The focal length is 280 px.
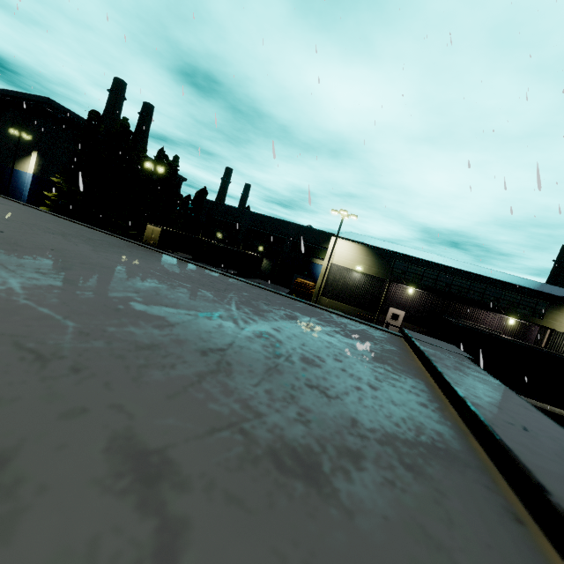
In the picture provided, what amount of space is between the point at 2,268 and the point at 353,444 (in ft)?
2.15

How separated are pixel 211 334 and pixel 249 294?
0.56m

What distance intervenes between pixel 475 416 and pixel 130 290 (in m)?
0.69

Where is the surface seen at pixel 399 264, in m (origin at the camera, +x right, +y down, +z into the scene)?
(11.06, -1.61, 26.50)

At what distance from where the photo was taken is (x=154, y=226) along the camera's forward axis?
33.6 metres

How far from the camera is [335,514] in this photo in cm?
21

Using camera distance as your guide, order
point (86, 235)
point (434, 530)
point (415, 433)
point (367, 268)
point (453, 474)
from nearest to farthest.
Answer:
point (434, 530) < point (453, 474) < point (415, 433) < point (86, 235) < point (367, 268)

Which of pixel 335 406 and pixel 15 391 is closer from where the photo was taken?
pixel 15 391

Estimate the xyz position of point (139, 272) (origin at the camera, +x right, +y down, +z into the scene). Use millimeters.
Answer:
(-427, -28, 847)

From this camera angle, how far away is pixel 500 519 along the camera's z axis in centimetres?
26

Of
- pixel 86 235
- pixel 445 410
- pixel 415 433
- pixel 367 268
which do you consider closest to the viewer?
pixel 415 433

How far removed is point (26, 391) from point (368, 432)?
348mm

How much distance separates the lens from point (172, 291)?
0.74 metres

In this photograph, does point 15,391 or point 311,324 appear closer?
point 15,391

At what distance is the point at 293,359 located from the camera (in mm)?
509

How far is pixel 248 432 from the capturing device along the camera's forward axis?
273 mm

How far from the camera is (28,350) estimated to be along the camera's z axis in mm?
294

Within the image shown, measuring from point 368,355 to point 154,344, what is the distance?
0.51m

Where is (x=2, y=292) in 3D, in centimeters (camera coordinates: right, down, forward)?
(-41, 1, 41)

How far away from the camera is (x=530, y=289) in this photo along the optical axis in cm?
2344

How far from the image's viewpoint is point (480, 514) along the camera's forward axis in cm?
26

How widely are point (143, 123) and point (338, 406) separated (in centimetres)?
7755
